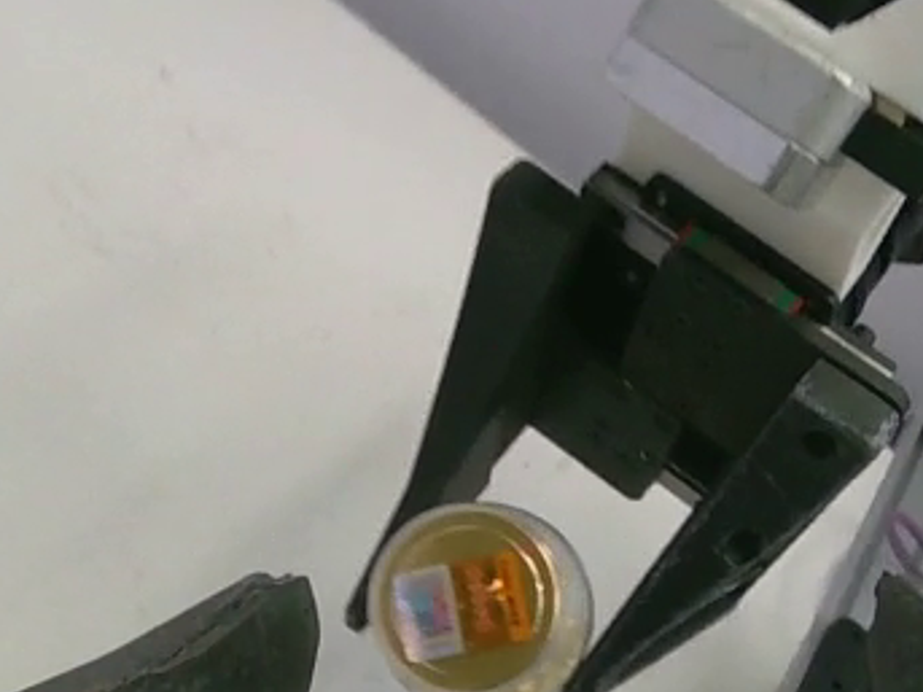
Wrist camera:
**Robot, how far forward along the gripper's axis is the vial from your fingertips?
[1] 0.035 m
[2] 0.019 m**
1

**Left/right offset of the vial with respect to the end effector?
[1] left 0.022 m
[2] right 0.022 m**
1

